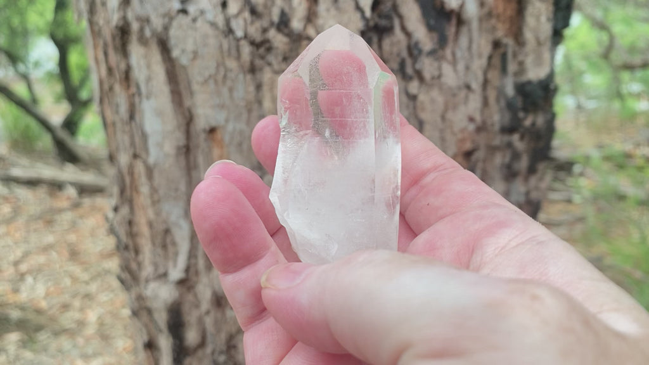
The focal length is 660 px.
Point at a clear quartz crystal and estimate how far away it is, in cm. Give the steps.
Location: (338, 150)
Edge pixels: (338, 25), (338, 257)
Apparent span = 257 − 25 = 232 px
Physical span ≈ 7.2 cm
Depth = focal length × physical span ÷ apparent span = 660 × 7.2 ÷ 232 = 20.5 cm
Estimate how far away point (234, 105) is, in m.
0.240
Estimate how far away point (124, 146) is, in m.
0.253
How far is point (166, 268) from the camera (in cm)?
25.5
